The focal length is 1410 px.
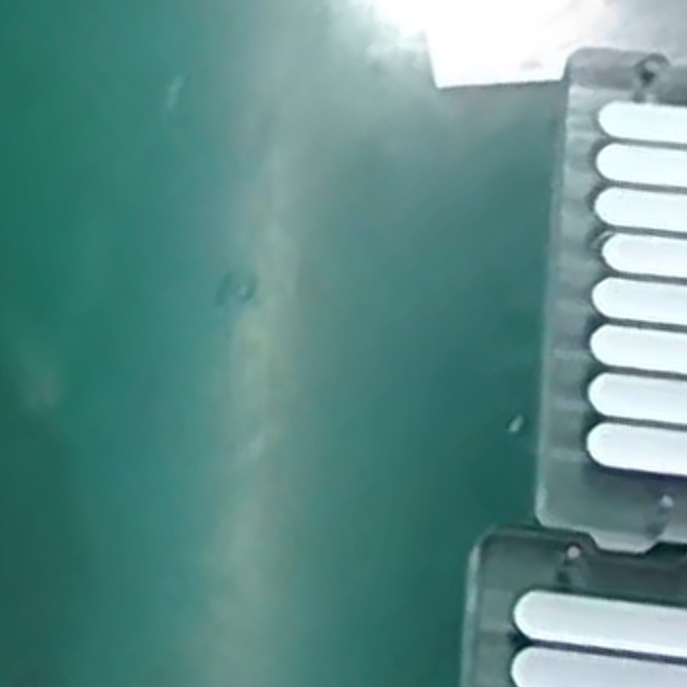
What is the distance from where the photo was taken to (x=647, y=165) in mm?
350

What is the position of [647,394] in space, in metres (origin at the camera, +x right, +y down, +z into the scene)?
(0.066, 0.012, 0.324)

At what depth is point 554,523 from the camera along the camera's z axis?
317mm

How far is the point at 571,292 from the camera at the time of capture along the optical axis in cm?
33.3

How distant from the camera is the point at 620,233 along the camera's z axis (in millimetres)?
341

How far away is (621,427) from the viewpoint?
0.320 metres

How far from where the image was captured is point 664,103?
0.357m

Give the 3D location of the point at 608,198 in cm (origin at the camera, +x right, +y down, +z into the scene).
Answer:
(6.1, -3.3, 34.5)

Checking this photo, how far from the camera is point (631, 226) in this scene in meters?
0.342

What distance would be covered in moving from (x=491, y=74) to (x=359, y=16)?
0.037 meters

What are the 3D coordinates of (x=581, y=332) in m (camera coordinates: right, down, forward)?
(0.053, -0.002, 0.329)

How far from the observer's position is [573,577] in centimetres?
31.2

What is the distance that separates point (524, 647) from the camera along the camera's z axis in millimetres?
298
